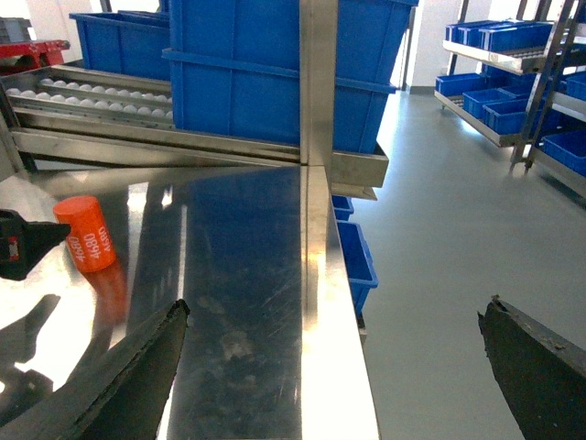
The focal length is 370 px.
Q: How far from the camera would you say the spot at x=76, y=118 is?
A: ~762 mm
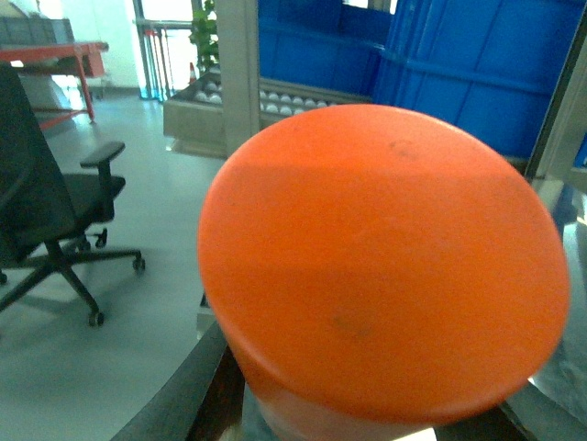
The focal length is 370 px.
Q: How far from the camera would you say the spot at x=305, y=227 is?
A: ~62 mm
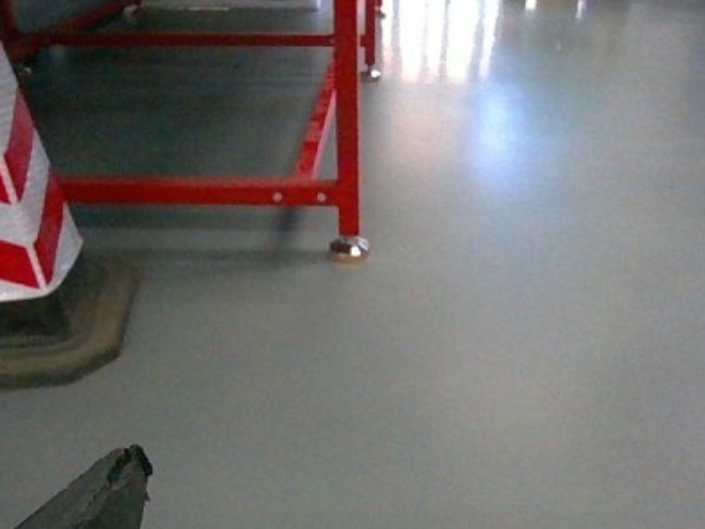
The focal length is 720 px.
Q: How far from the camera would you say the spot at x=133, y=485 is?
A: ~99 mm
